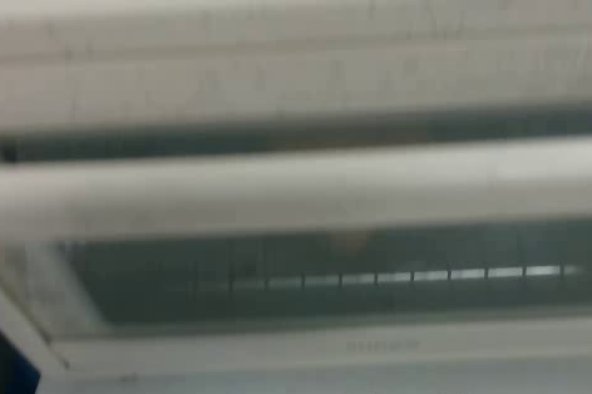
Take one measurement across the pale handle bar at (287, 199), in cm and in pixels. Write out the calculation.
True size ~ 2.4 cm
Edges: (285, 154), (289, 230)
Apparent size = sqrt((289 - 285)**2 + (230 - 154)**2) = 76 px
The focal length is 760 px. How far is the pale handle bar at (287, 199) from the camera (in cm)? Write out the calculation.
Depth = focal length * true size / apparent size = 760 * 2.4 / 76 = 24.0 cm
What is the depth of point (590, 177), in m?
0.235
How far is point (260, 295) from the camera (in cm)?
52.2
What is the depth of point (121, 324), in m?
0.503
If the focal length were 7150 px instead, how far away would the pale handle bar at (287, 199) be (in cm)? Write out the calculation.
Depth = focal length * true size / apparent size = 7150 * 2.4 / 76 = 225.8 cm
